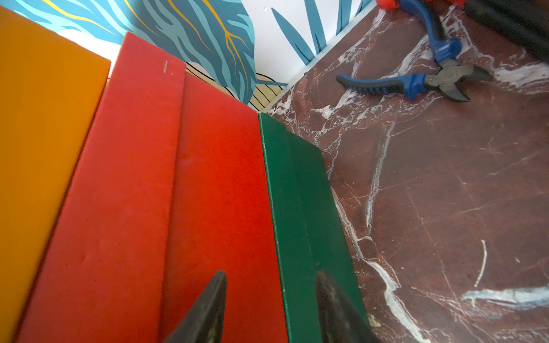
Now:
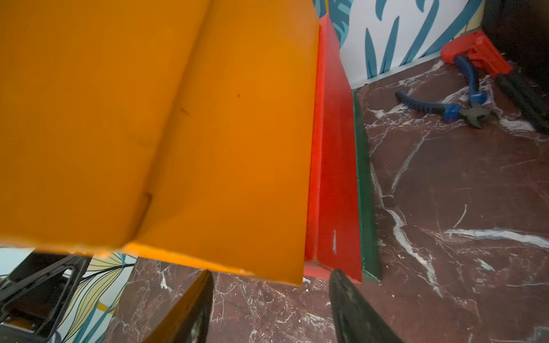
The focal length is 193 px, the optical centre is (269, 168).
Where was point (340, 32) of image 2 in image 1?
[244, 27]
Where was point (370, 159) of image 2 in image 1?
[329, 183]
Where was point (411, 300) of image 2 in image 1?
out of view
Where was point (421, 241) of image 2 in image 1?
[430, 317]
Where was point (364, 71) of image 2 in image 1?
[297, 58]
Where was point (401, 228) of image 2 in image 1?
[395, 293]
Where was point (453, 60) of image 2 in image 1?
[396, 3]
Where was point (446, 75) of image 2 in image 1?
[394, 28]
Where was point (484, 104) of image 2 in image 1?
[459, 55]
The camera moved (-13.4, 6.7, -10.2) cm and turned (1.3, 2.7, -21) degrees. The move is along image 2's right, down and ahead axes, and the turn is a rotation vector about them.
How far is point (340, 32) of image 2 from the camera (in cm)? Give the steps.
Same point in image 1: (244, 27)
Lens distortion: small, but non-square pixels can throw off triangulation
Depth ~ 42.0 cm
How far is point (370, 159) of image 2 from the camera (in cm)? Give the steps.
Same point in image 1: (329, 183)
Lens distortion: small
Corrected for the turn = (329, 183) rotated by (-1.3, -2.7, 21) degrees = (310, 206)
Parallax in x = 310 - 370 = -60 px
Pixels from centre = 310 - 269 = 41 px
Depth = (focal length * move right - pixels from centre * move ahead) / parallax = (193 * (-13.4) - 41 * (-10.2)) / (-60) = (-2586.2 - (-418.2)) / (-60) = -2168 / (-60) = 36.1 cm
